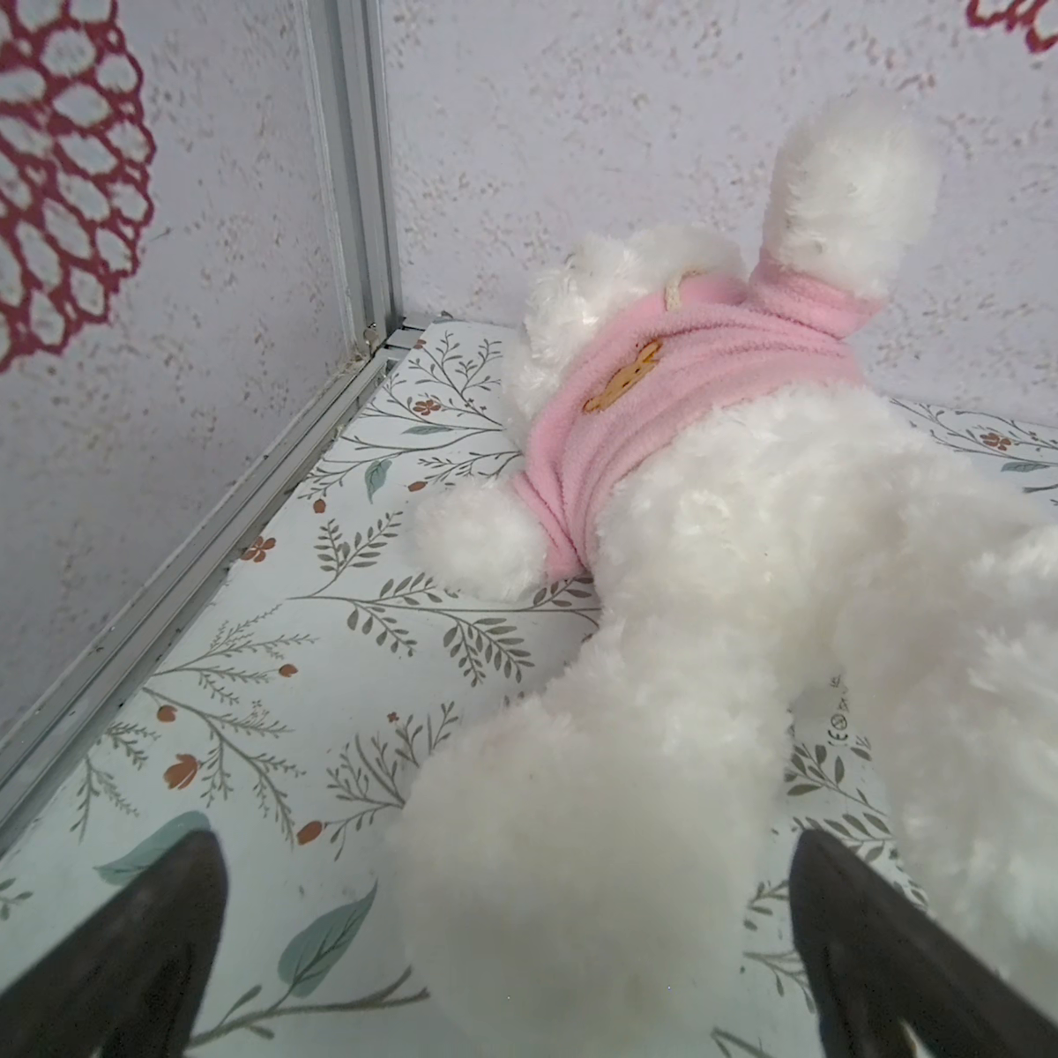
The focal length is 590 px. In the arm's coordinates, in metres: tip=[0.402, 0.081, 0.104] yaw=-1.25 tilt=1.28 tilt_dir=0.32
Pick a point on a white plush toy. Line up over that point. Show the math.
White plush toy: at (717, 550)
Going straight down, the gripper lands at: (516, 904)
Offset right in the image ~ 0.059 m
Offset up in the image ~ 0.087 m
Image right, in the arm's axes = (cos(yaw), sin(yaw)) = (cos(-1.25), sin(-1.25)) = (0.315, -0.949)
Image up, in the arm's axes = (-sin(yaw), cos(yaw)) = (0.949, 0.315)
Move = offset right * image right + offset up * image up = 0.059 * (0.315, -0.949) + 0.087 * (0.949, 0.315) = (0.101, -0.029) m
Goal = tip + move = (0.402, 0.081) + (0.101, -0.029) = (0.503, 0.052) m
Distance to move = sqrt(0.101**2 + (-0.029)**2) = 0.105 m
Already lined up (within 0.02 m)? 0.105 >= 0.02, so no
